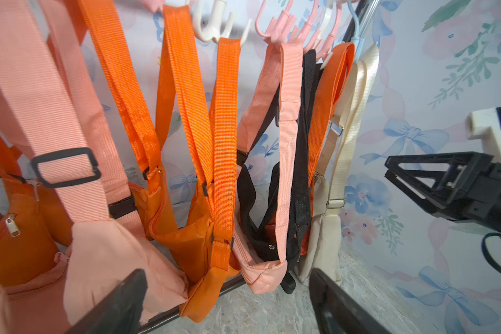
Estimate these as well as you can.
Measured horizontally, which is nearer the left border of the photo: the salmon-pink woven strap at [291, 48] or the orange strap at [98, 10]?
the orange strap
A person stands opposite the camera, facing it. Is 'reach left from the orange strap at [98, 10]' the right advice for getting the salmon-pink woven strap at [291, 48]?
yes
